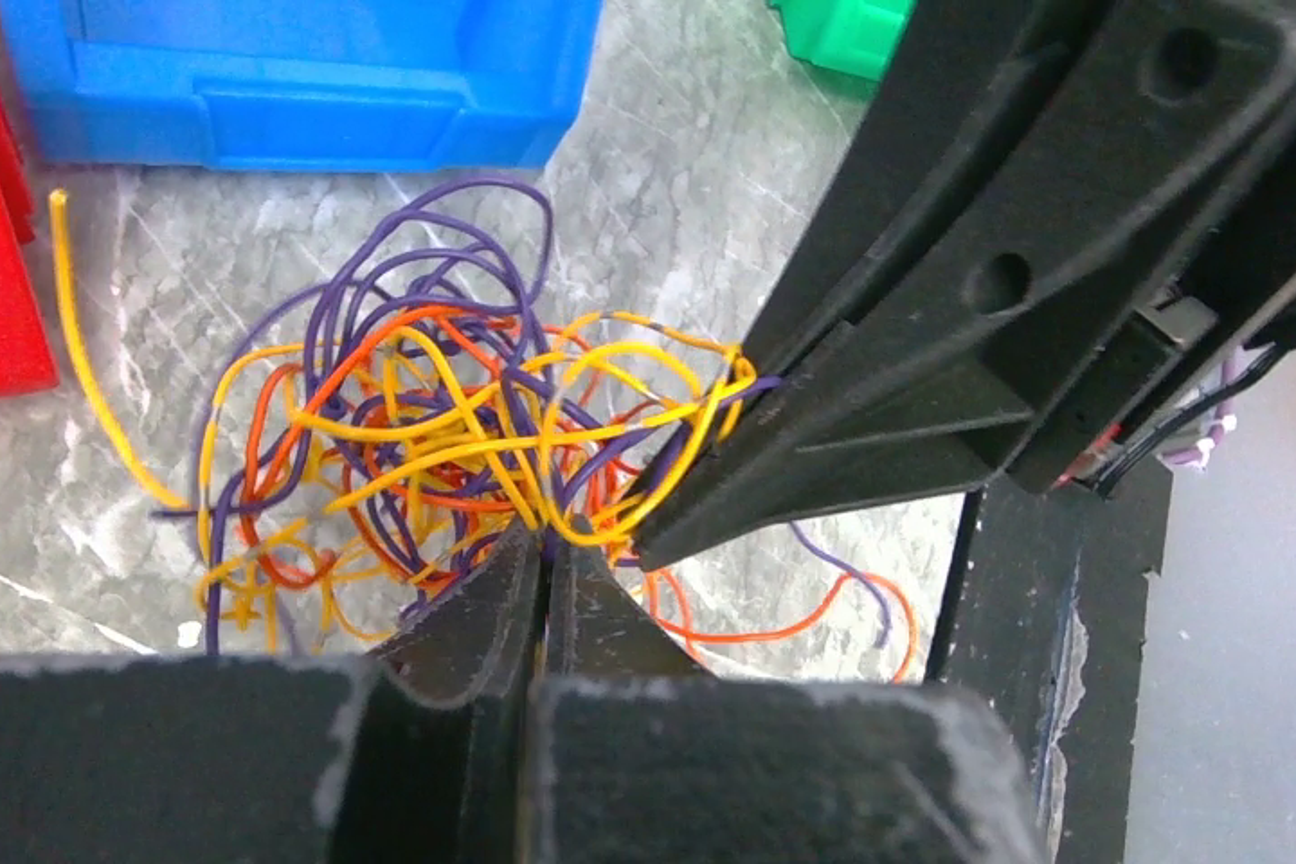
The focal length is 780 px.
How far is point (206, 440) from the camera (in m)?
0.23
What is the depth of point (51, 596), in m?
0.21
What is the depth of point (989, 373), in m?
0.15
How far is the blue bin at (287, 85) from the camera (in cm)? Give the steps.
Physical span: about 15.0 cm
Edge pixels: (20, 85), (582, 85)
Span in pixels = 582 - 20 = 562 px
Depth = focal length * physical span / span in pixels = 780 * 15.0 / 562 = 20.8 cm
